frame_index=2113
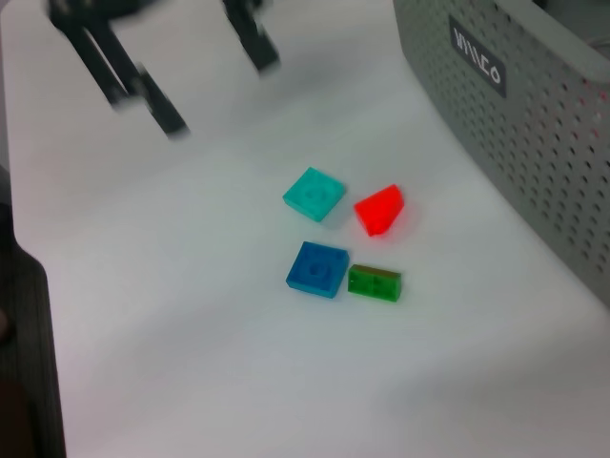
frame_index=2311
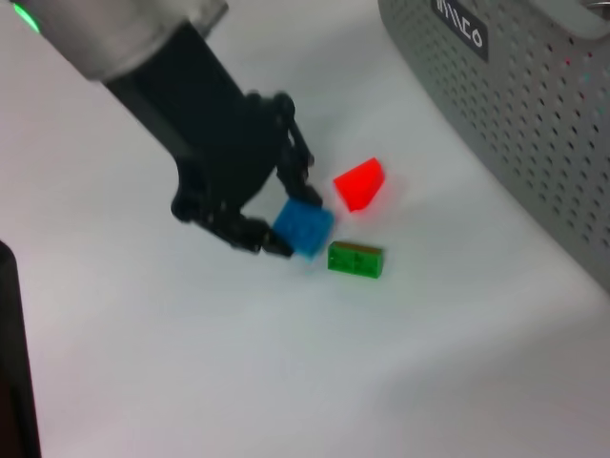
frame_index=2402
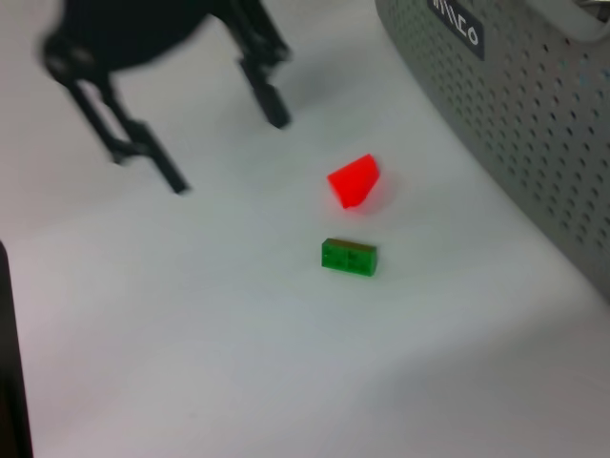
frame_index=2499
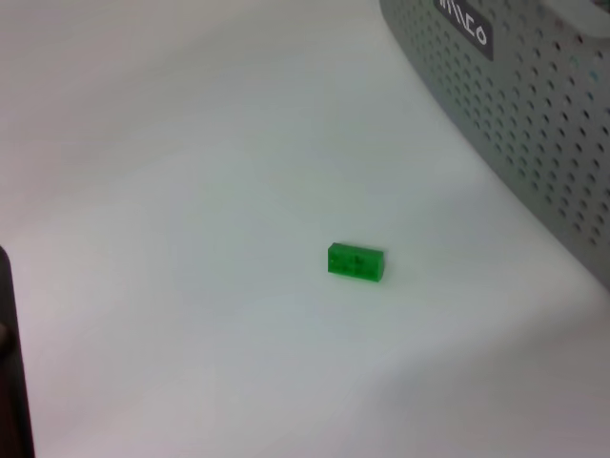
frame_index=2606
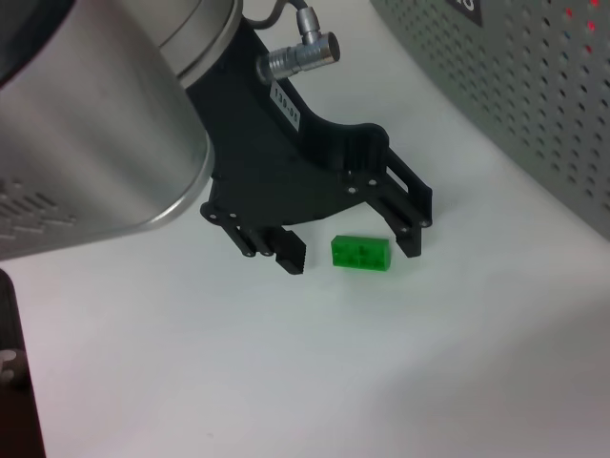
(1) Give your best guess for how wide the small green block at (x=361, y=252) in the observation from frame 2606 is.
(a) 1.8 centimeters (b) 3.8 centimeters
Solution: (a) 1.8 centimeters
